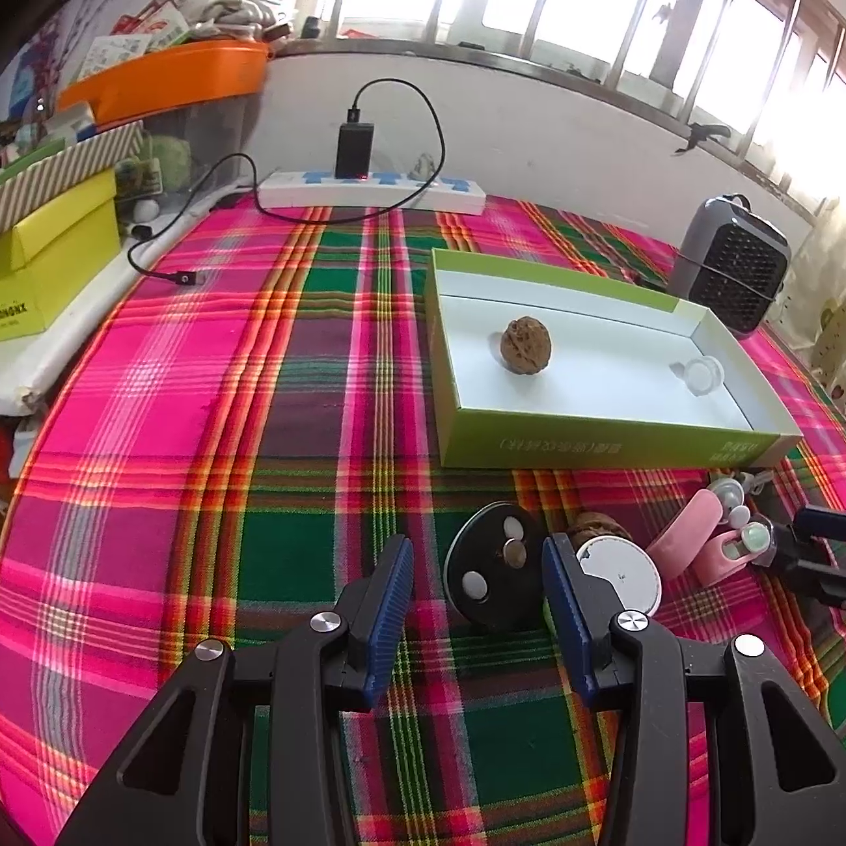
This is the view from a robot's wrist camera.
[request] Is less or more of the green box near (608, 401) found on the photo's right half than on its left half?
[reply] more
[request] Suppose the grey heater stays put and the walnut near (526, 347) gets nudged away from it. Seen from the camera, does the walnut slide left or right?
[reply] left
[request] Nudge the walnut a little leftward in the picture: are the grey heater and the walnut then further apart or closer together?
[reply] further apart
